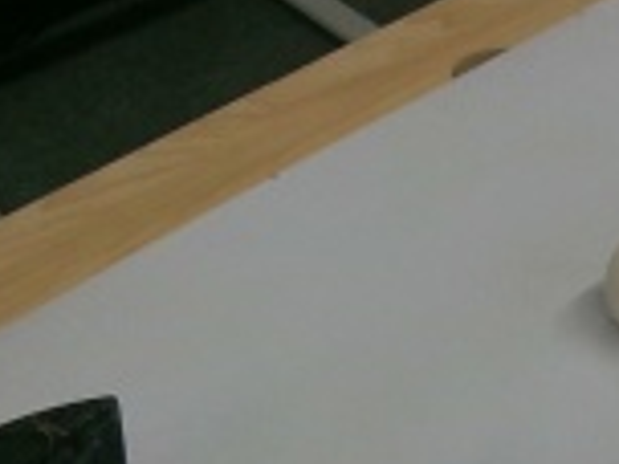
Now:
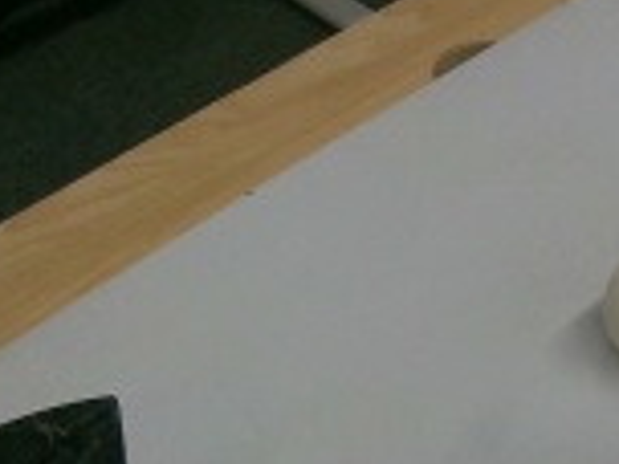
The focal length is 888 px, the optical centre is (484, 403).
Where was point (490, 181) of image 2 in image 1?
[502, 171]
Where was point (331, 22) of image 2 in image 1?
[355, 46]
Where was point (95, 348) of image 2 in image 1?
[120, 312]
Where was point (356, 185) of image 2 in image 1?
[374, 172]
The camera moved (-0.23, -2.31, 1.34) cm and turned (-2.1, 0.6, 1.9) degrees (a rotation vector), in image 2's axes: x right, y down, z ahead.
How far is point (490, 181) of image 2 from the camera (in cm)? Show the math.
Match in image 1: (502, 171)
Lens distortion: small
Without the rotation = (502, 171) rotated by (2.1, -0.6, -1.9) degrees = (485, 136)
Parallax in y = 136 − 181 = -45 px
Pixels from centre = 136 − 403 = -267 px
Depth = (focal length × move down − pixels from centre × move ahead) / parallax = (888 × (-2.31) − (-267) × 1.34) / (-45) = (-2051.28 − (-357.78)) / (-45) = -1693.5 / (-45) = 37.6 cm
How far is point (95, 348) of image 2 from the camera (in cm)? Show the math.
Match in image 1: (120, 312)
Lens distortion: small
Without the rotation = (120, 312) rotated by (2.1, -0.6, -1.9) degrees = (104, 291)
Parallax in y = 291 − 348 = -57 px
Pixels from centre = 291 − 403 = -112 px
Depth = (focal length × move down − pixels from centre × move ahead) / parallax = (888 × (-2.31) − (-112) × 1.34) / (-57) = (-2051.28 − (-150.08)) / (-57) = -1901.2 / (-57) = 33.4 cm
